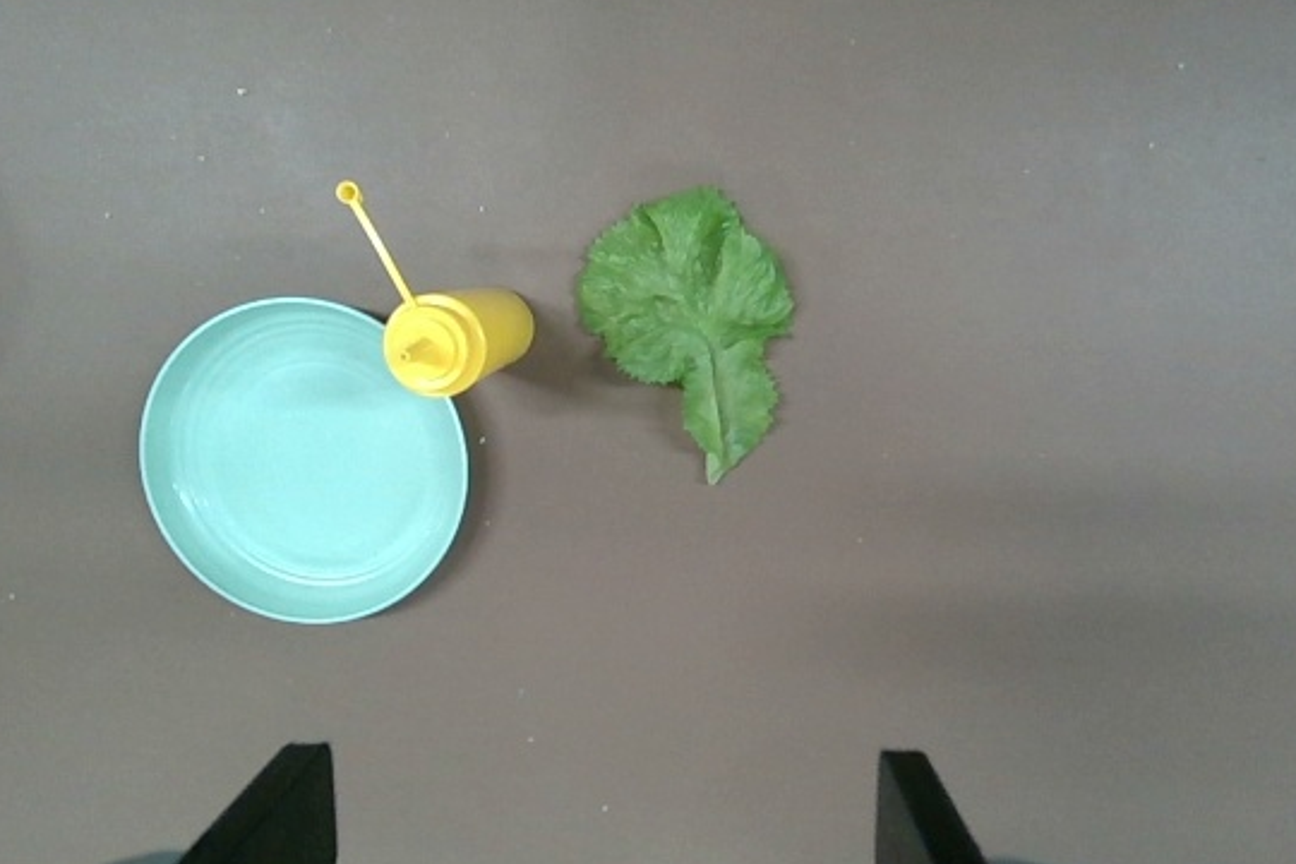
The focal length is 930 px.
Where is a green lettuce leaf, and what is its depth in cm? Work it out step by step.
Pixel: (682, 291)
Edge pixels: (623, 219), (774, 409)
Apparent span = √((774 - 623)² + (409 - 219)²) = 243 px
Actual span ≈ 14.2 cm
Distance = focal length · actual span / apparent span = 930 · 14.2 / 243 = 54.3 cm
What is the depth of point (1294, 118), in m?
0.528
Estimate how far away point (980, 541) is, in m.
0.574
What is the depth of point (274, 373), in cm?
56.1
